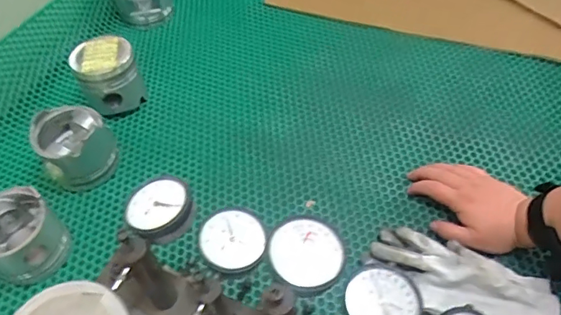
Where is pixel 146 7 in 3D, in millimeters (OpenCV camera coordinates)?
(-277, -311, 977)

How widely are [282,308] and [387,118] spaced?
0.550 meters

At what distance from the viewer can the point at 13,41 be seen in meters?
0.565

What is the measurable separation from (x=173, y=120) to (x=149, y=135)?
0.162 feet

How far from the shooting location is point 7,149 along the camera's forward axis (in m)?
0.642

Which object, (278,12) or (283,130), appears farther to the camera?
(278,12)

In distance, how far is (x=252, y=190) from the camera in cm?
68.5

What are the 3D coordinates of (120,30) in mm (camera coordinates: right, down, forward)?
(-338, -270, 1002)

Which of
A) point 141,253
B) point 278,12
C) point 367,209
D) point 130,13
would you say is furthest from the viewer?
point 278,12

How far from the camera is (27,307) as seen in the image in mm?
326

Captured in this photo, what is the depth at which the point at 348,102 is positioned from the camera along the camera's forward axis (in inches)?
32.76

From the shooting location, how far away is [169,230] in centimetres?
37.3

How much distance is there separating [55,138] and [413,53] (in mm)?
681

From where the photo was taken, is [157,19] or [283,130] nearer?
[283,130]

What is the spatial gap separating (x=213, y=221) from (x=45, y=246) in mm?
301

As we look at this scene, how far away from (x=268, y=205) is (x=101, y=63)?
33.3 cm

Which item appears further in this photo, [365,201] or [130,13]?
[130,13]

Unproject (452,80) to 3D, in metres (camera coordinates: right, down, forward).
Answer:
(0.316, -0.141, 0.885)

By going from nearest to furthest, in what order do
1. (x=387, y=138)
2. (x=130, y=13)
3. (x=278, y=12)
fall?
(x=387, y=138) → (x=130, y=13) → (x=278, y=12)

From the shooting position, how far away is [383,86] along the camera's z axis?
867 mm

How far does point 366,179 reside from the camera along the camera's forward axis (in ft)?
2.270

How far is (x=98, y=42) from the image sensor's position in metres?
0.760

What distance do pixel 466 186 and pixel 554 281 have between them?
144mm
